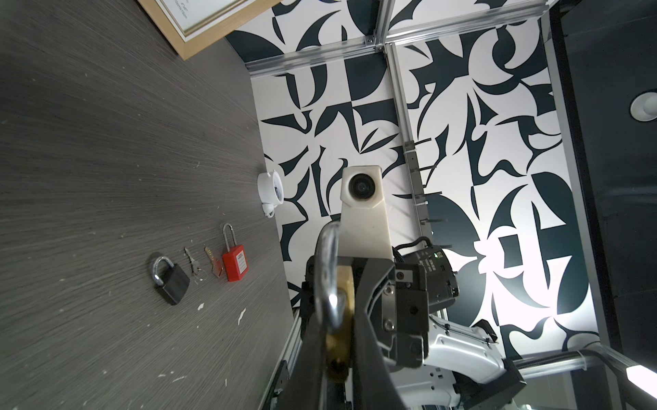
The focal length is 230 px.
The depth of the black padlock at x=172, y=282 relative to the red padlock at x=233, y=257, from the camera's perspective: closer.
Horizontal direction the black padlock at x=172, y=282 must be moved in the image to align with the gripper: right.
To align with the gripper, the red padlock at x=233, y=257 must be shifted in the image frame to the right.
